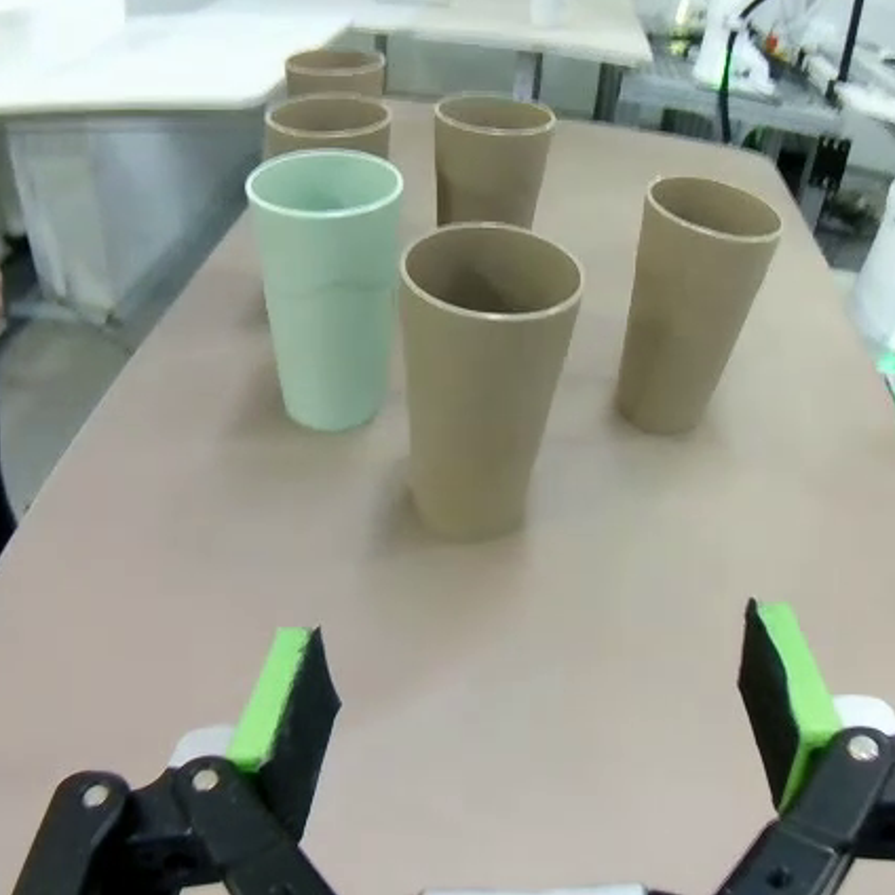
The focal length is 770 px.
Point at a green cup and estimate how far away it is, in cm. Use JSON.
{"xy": [330, 288], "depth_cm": 41.6}
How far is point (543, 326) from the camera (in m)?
0.330
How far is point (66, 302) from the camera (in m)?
2.162
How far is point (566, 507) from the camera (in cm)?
45.9
